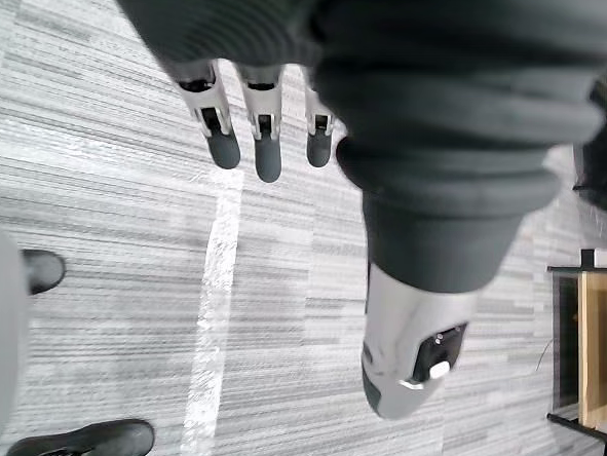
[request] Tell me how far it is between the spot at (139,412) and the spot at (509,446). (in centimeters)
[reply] 114.6
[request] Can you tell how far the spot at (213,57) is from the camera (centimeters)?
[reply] 7.5
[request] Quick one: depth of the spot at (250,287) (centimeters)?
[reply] 62.7
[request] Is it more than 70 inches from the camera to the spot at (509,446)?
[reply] no
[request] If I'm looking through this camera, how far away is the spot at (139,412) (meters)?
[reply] 0.538
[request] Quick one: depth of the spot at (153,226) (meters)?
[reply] 0.563
